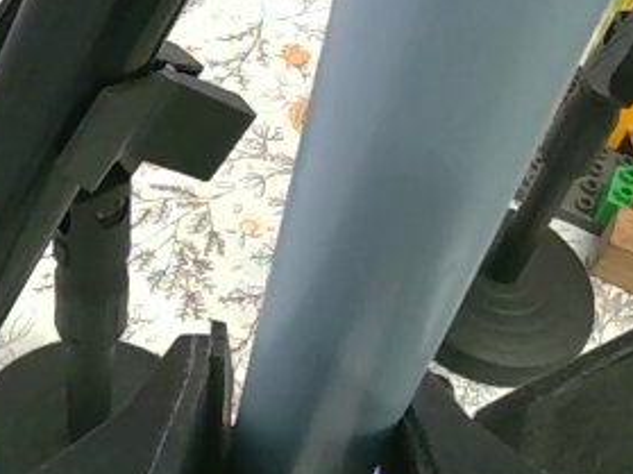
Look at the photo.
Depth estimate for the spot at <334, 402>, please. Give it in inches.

4.0 inches

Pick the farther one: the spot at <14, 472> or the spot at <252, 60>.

the spot at <252, 60>

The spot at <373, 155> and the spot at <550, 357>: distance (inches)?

16.8 inches

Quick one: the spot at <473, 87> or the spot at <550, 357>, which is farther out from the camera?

the spot at <550, 357>

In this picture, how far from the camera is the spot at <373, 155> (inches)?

3.1 inches

